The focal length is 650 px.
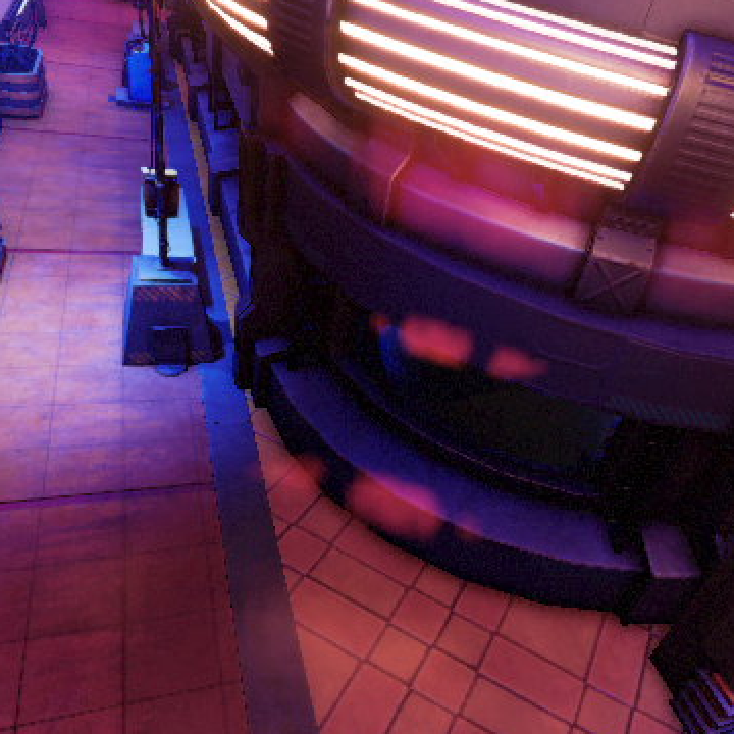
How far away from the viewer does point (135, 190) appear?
12.2m

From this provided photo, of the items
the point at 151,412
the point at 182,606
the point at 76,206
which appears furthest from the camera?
the point at 76,206

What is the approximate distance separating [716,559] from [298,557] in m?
3.83

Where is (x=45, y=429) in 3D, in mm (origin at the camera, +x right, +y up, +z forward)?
(-3324, -685, 7097)

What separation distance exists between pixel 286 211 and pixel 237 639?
3837mm

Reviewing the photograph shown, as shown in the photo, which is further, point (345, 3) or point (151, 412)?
point (151, 412)

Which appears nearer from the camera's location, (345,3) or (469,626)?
(345,3)

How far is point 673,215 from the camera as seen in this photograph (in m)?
3.62

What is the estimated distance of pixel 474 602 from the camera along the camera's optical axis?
599cm

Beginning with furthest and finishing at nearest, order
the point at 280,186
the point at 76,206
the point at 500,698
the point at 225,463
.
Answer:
the point at 76,206, the point at 225,463, the point at 280,186, the point at 500,698

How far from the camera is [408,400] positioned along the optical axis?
6.57 meters

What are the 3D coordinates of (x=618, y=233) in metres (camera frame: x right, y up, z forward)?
(1.78, 0.92, 4.51)

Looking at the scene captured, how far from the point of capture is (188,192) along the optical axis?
12491mm

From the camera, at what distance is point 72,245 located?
33.8ft

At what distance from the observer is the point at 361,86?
4.07m

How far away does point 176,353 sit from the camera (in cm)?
819

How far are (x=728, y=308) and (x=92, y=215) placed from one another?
985 cm

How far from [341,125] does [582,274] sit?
242cm

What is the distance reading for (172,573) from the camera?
230 inches

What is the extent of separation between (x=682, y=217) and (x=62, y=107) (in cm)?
1490

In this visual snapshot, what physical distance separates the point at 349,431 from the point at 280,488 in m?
0.98

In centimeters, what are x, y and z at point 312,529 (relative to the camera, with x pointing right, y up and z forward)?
(-51, -164, 646)
